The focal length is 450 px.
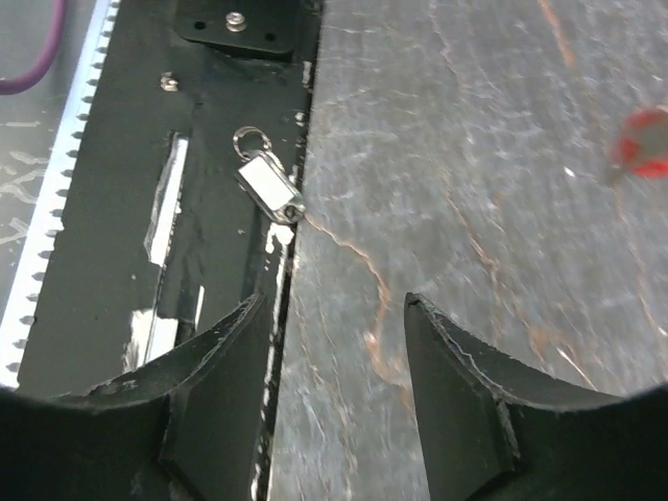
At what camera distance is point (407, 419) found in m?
0.222

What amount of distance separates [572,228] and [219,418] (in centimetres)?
24.4

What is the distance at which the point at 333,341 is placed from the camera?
228mm

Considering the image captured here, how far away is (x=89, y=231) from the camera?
22.5cm

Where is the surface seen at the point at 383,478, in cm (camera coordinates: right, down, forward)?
(2.4, 10.9, 21.3)

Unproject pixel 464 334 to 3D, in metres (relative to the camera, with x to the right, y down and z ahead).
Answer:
(0.031, 0.020, 0.105)

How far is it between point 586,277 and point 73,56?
1.030ft

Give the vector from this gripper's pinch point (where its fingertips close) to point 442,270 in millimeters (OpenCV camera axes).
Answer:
(58, -6, 96)

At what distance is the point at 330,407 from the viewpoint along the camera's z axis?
0.720 ft

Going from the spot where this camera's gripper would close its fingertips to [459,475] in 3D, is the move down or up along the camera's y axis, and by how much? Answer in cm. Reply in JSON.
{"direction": "down", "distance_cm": 2.2}

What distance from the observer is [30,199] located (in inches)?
8.92

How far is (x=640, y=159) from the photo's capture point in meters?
0.281

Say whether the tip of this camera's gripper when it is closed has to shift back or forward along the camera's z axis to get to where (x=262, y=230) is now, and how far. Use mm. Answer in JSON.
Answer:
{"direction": "forward", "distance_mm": 89}

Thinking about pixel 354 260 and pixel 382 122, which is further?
pixel 382 122

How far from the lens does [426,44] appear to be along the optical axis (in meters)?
0.286

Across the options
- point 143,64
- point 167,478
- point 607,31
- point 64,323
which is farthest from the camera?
point 607,31

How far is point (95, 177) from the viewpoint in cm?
23.3

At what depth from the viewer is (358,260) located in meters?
0.241

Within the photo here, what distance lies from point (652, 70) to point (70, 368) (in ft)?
1.291

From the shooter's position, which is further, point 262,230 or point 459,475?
point 262,230

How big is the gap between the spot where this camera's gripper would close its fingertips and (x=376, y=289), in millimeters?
91

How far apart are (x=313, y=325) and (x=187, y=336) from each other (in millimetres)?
62

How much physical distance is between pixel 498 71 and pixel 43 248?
280mm

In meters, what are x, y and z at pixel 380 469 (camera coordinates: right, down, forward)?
(0.022, 0.105, 0.214)

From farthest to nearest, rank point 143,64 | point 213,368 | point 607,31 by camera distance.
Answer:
point 607,31
point 143,64
point 213,368

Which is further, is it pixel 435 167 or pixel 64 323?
pixel 435 167

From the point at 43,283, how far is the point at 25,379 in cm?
4.4
